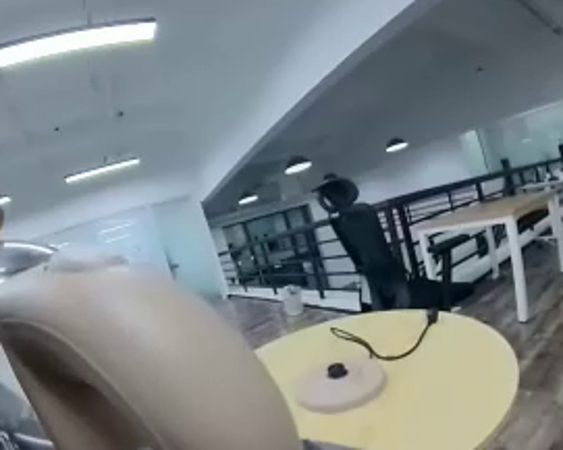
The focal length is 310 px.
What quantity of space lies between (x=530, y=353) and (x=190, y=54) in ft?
15.281

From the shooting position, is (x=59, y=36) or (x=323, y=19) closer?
(x=59, y=36)

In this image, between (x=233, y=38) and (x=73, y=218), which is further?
(x=73, y=218)

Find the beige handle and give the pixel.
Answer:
(161,378)

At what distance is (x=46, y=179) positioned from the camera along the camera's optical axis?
15.687 ft

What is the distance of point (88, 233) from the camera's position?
5087 millimetres

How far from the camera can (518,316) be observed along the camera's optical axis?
1833mm

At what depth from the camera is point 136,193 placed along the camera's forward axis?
552.7cm

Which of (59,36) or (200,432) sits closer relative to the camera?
(200,432)

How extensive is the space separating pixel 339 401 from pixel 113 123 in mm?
5780

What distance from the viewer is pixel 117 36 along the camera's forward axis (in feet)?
7.102

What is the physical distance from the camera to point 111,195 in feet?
17.437

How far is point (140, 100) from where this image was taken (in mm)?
4588

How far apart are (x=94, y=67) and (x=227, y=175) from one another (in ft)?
8.315

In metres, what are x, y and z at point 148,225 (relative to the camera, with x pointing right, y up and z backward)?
(-2.472, 0.051, -5.582)

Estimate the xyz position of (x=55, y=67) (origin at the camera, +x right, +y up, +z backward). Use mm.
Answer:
(-2600, 1986, -3102)

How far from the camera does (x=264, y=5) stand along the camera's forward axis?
300.0 centimetres

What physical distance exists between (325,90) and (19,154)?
196.24 inches
